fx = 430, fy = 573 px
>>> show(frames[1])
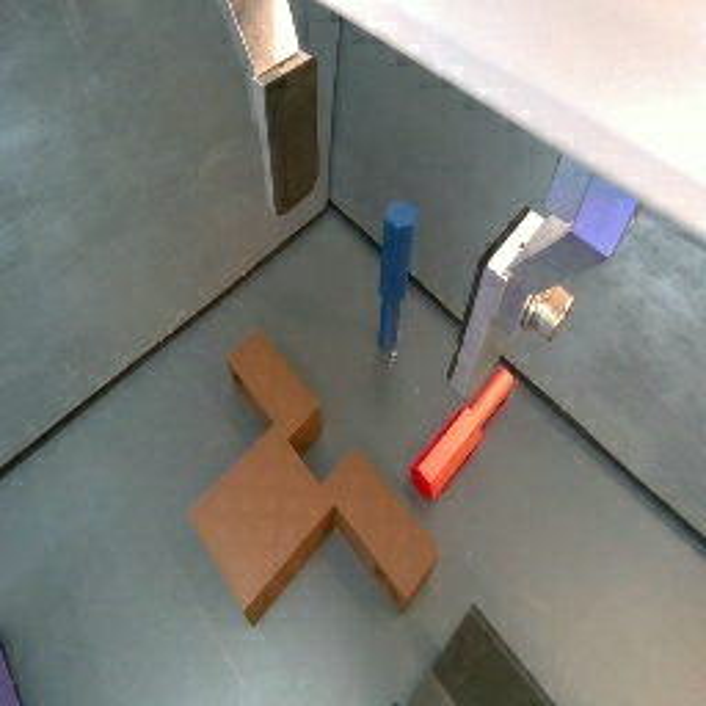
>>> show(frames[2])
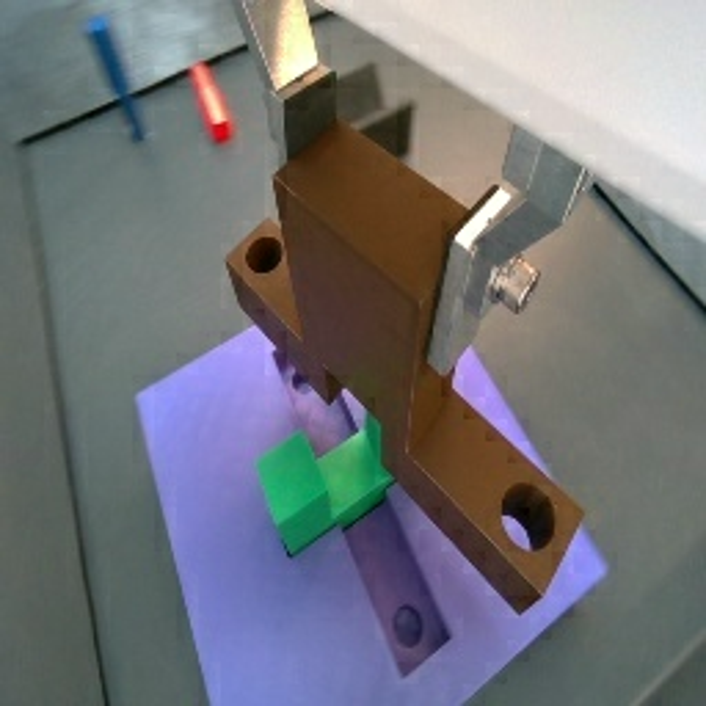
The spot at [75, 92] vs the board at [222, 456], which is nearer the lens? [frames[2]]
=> board at [222, 456]
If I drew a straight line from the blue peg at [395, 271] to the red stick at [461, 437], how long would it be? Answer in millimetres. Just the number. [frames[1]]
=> 99
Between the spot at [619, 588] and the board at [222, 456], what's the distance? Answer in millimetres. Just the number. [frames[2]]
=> 286
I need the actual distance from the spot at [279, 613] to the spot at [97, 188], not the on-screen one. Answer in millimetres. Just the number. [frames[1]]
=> 268
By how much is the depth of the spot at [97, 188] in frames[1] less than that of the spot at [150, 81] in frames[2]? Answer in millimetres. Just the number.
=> 208
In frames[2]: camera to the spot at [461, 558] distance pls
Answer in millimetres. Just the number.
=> 263
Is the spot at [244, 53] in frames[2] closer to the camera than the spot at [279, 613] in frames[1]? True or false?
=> false
